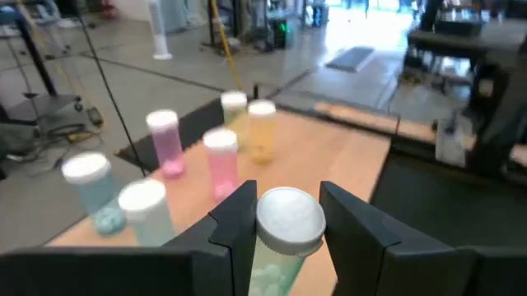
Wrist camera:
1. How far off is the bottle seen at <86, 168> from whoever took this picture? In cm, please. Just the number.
17.6
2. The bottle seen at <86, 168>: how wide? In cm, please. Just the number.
2.6
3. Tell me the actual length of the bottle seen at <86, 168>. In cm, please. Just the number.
6.7
